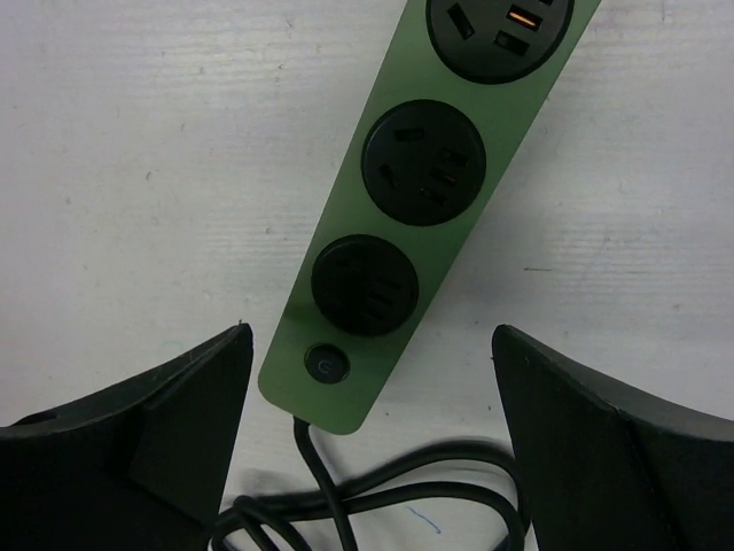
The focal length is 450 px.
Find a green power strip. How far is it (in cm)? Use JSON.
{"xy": [424, 207], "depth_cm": 13.7}
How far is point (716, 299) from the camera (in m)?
0.159
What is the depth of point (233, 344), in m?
0.130
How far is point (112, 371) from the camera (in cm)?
22.9
